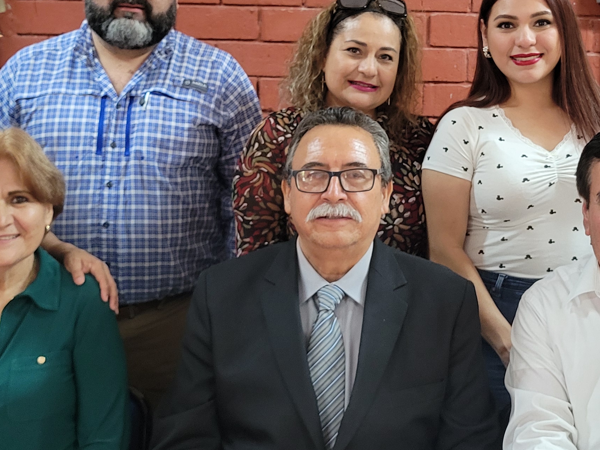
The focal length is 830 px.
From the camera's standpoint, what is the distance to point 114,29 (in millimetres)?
2285

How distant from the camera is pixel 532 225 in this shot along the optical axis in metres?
2.03

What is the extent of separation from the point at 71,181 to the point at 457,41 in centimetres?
155

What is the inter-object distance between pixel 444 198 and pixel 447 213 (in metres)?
0.04

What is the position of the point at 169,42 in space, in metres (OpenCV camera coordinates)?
(-0.37, -0.53, 2.39)

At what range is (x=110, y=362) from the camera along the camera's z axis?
1.83m

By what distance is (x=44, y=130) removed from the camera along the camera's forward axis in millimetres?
2300

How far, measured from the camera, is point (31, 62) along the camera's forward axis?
239 centimetres

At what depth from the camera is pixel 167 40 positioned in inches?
94.1

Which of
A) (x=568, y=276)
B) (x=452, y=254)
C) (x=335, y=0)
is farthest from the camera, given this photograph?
(x=335, y=0)

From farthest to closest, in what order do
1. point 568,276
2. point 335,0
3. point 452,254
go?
point 335,0 → point 452,254 → point 568,276

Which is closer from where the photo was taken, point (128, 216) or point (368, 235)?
point (368, 235)

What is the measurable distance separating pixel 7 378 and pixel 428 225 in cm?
102

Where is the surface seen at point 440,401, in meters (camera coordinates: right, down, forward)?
(0.28, 0.34, 1.67)

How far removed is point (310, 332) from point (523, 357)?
0.42 metres

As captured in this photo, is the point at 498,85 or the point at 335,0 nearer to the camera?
the point at 498,85

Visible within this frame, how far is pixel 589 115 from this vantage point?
205 cm

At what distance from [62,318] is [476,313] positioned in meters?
0.85

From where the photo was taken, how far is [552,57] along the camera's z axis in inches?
79.9

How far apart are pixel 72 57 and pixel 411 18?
95 cm

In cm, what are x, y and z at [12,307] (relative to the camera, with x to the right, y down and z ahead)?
(-58, 16, 180)

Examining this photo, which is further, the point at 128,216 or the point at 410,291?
the point at 128,216

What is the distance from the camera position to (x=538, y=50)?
2.02 metres
